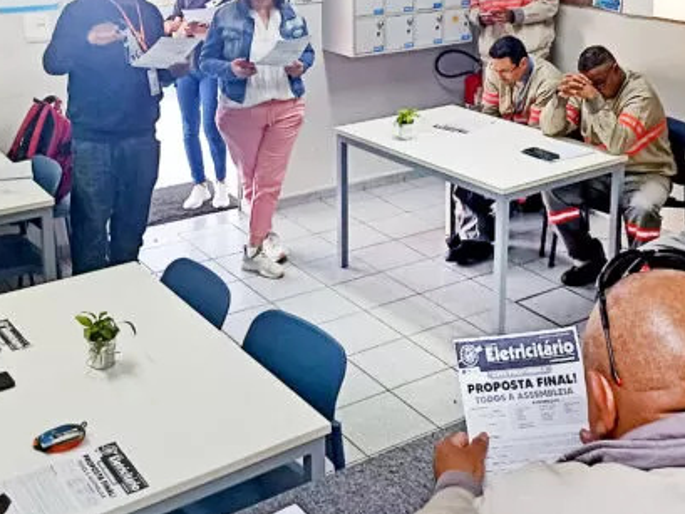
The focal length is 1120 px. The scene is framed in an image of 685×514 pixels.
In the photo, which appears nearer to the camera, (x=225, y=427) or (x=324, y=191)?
(x=225, y=427)

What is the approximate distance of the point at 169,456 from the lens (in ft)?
9.10

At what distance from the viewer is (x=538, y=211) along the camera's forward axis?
22.5 ft

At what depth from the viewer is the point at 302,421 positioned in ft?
9.59

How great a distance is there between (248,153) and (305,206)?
1257 millimetres

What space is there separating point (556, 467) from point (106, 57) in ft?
13.0

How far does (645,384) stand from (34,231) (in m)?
4.60

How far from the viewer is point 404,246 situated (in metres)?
6.46

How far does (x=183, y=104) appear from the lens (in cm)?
697

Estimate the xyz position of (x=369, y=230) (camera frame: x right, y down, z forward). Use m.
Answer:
(0.16, -0.16, 6.74)

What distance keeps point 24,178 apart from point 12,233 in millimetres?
888

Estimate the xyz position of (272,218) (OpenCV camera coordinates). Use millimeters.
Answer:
(-392, -215, 6214)

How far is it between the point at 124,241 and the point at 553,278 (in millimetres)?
2256

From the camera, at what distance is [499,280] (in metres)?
5.13

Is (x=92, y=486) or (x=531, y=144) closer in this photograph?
(x=92, y=486)

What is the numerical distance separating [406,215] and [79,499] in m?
4.61

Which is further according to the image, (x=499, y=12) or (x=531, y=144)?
(x=499, y=12)

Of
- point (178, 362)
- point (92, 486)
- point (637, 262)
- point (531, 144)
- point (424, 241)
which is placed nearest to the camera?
point (637, 262)

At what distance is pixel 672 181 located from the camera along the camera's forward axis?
5.60 metres

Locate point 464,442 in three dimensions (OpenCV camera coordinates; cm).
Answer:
(21, 31, 189)

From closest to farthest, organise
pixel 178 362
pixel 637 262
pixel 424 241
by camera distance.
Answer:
1. pixel 637 262
2. pixel 178 362
3. pixel 424 241

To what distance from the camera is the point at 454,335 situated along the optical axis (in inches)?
209

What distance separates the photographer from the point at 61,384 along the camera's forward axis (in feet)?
10.3
